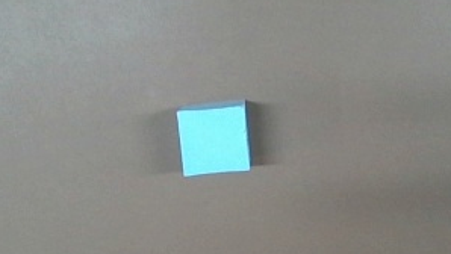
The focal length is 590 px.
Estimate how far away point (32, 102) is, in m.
0.578
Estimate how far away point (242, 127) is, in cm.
51.9
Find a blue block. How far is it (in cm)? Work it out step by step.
Position in the image: (214, 132)
Endpoints: (211, 103), (217, 172)
Apparent span = sqrt((217 - 211)**2 + (172 - 103)**2) = 69 px
True span ~ 6.2 cm
Depth = focal length * true span / apparent span = 590 * 6.2 / 69 = 53.0 cm
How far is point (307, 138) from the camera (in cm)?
58.2
